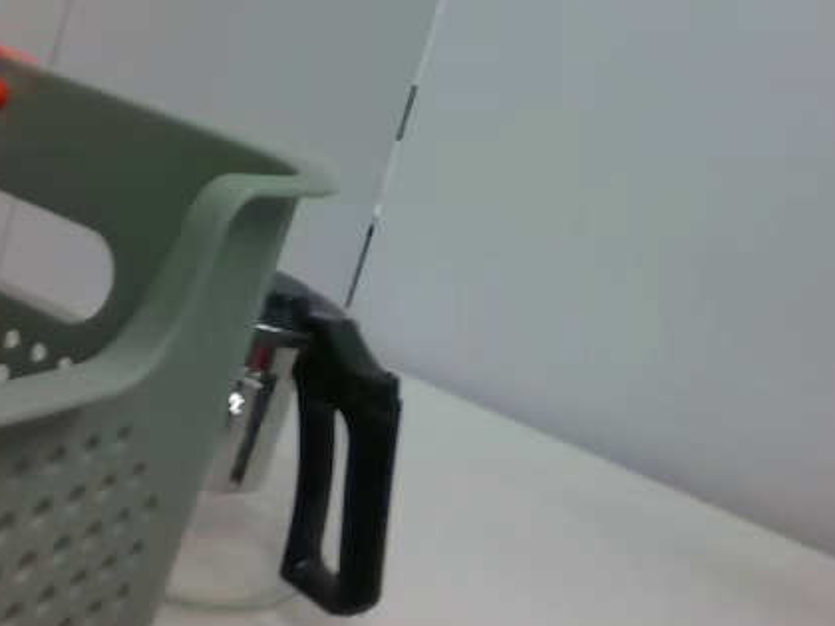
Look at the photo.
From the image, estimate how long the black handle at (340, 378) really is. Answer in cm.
10.9 centimeters

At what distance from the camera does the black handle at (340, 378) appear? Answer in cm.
45.7 centimeters

